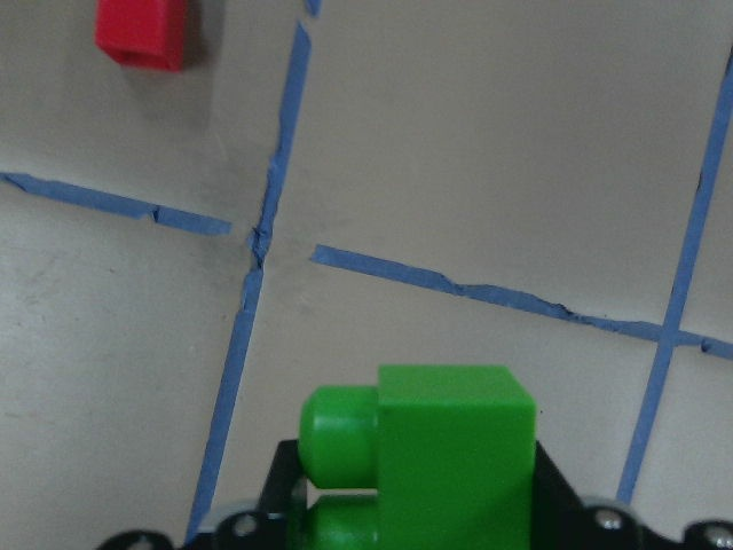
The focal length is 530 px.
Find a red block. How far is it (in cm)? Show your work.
Pixel: (139, 31)
Edges: (97, 30), (183, 36)
Apparent size = √((183 - 97)² + (36 - 30)²) = 86 px
Actual size ≈ 4.0 cm
Distance from the camera = focal length · actual size / apparent size = 530 · 4.0 / 86 = 24.7 cm
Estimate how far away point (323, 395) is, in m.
0.14
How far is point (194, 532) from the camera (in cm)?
29.8
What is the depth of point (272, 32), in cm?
27.9
